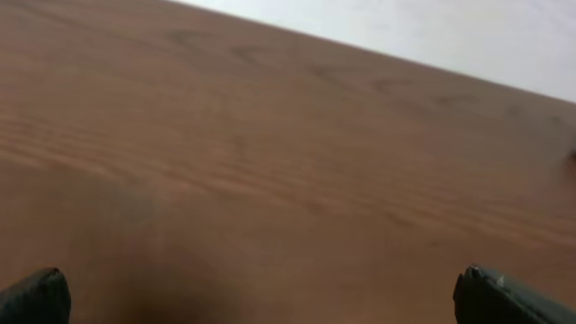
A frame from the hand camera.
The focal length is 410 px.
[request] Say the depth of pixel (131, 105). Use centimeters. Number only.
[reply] 39.4
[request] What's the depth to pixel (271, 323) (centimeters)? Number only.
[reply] 29.0
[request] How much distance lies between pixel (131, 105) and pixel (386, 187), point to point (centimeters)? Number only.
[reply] 27.1
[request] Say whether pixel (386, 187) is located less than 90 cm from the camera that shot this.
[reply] Yes.
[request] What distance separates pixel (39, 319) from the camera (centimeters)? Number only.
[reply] 8.4
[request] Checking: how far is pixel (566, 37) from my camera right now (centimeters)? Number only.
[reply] 66.7
